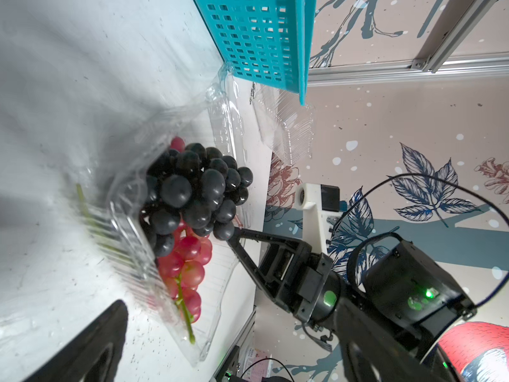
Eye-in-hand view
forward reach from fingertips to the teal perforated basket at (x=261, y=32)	18.6 centimeters
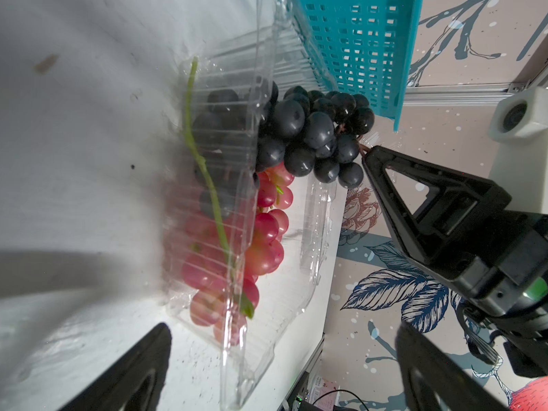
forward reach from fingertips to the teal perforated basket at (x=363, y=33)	17.9 centimeters
